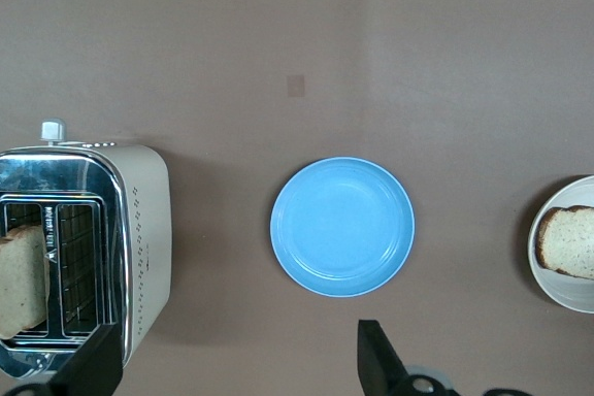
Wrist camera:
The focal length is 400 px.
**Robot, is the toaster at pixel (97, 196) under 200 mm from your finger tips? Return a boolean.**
false

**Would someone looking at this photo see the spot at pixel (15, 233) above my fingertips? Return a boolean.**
true

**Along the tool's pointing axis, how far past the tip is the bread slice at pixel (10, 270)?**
212 mm

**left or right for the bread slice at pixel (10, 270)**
left

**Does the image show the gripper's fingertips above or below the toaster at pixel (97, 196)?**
below

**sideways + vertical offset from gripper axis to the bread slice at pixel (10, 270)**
left: 236 mm, down: 44 mm

